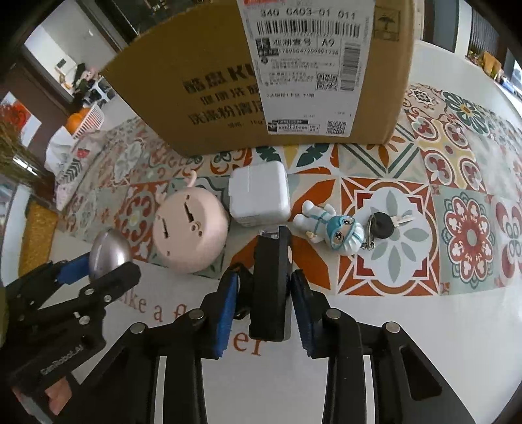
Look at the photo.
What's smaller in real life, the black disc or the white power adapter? the black disc
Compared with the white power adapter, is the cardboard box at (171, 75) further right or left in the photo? left
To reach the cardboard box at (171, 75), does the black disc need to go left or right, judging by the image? left
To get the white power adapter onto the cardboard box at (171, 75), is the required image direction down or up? up
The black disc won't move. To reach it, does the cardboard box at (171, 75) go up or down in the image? down
